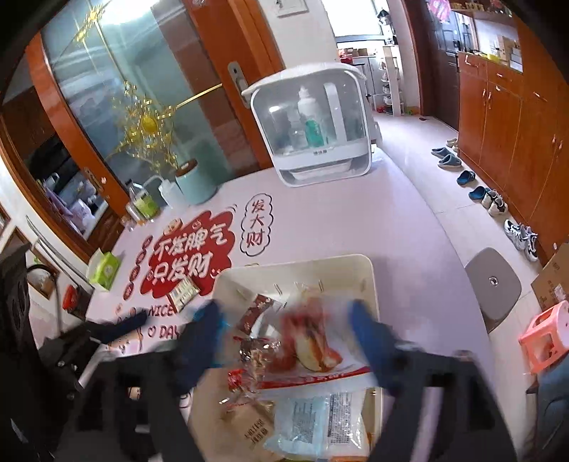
### At what distance from the camera does point (125, 362) appear?
1) 2.5 in 2) 1.0 in 3) 3.9 in 4) 1.6 in
1

### Is it point (247, 170) or point (415, 359) that's closer to the camera?
1) point (415, 359) 2) point (247, 170)
1

### How much extra distance from the camera does point (468, 208) have compared with point (141, 291)?
1) 36.0 in 2) 23.8 in
2

